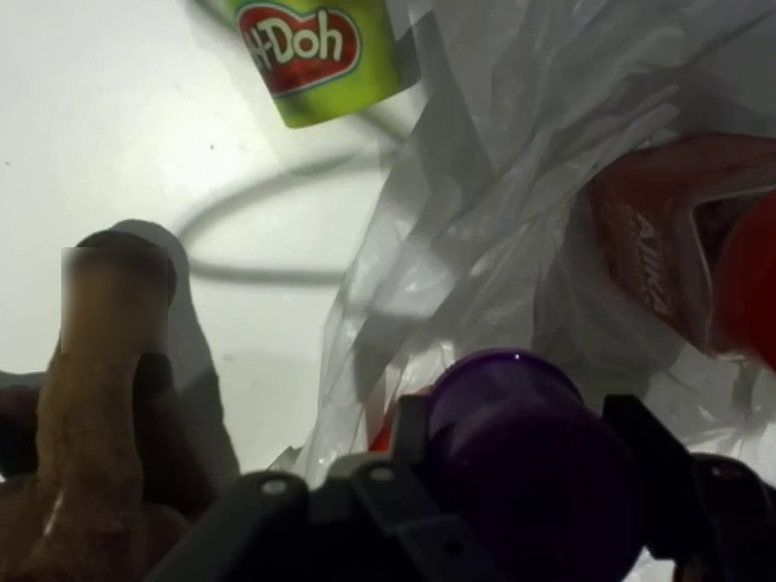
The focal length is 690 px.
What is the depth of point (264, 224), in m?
0.232
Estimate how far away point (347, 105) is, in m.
0.183
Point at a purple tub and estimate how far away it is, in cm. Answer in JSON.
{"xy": [530, 478], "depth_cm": 13.9}
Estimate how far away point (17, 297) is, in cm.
24.0
